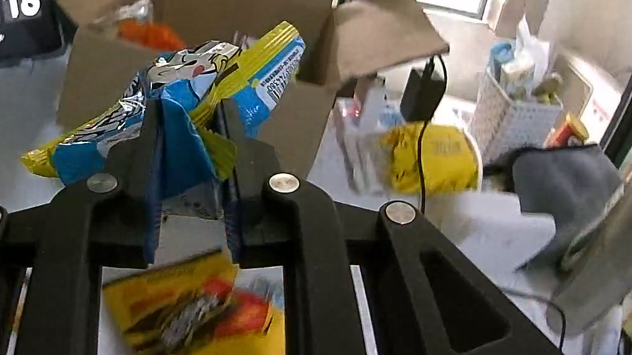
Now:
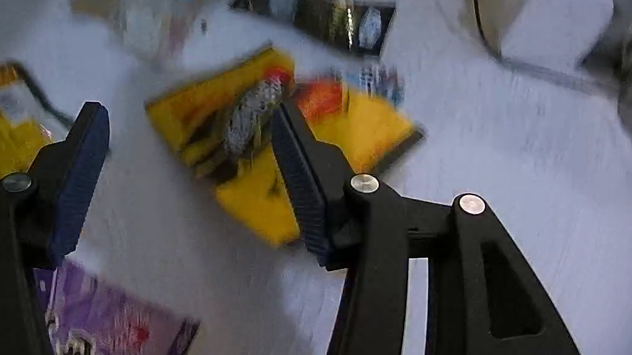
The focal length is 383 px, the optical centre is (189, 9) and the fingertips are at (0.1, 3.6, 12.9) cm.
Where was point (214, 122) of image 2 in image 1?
[156, 319]
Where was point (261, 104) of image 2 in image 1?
[197, 312]
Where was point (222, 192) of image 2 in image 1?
out of view
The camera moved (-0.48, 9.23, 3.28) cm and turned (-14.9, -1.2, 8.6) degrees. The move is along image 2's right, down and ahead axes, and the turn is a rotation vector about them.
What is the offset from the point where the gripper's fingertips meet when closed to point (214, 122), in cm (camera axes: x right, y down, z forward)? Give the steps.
In image 1: (156, 319)
Lens distortion: too large to triangulate
Depth ≈ 21.8 cm
Right of the camera ≈ 1.5 cm
Down from the camera ≈ 6.7 cm
From the fingertips = (right, down, depth) - fingertips = (1.5, 6.7, 21.8) - (0.1, 3.6, 12.9) = (1.4, 3.1, 8.9) cm
If I closed now, would that point be between the fingertips? no
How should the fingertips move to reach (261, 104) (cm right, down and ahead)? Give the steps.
In image 1: (197, 312)
Lens distortion: too large to triangulate
Depth ≈ 21.1 cm
Right of the camera ≈ 4.1 cm
Down from the camera ≈ 5.4 cm
From the fingertips = (right, down, depth) - fingertips = (4.1, 5.4, 21.1) - (0.1, 3.6, 12.9) = (4.0, 1.8, 8.2) cm
If I closed now, would that point be between the fingertips? no
